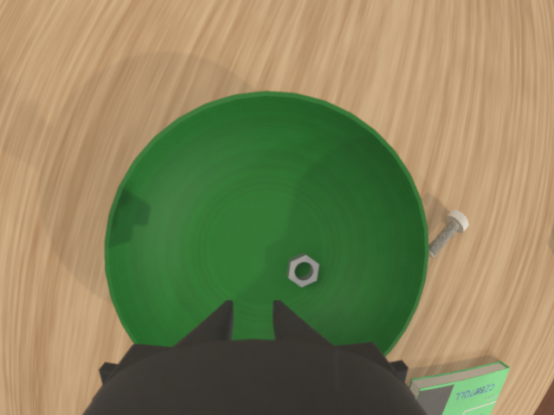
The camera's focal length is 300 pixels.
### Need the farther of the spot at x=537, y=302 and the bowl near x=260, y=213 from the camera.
spot at x=537, y=302

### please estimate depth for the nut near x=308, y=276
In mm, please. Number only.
203

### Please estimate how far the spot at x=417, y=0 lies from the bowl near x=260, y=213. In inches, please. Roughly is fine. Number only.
10

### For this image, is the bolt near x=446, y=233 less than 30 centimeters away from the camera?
Yes.

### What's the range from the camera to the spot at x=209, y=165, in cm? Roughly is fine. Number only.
19

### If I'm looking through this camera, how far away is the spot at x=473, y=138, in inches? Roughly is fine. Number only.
9

